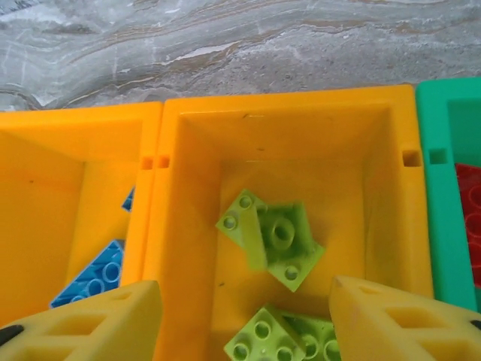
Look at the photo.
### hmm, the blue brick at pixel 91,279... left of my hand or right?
left

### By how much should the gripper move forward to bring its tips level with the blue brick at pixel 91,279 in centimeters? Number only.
8

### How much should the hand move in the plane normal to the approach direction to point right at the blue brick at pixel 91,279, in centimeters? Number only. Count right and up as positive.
(-10, -7)

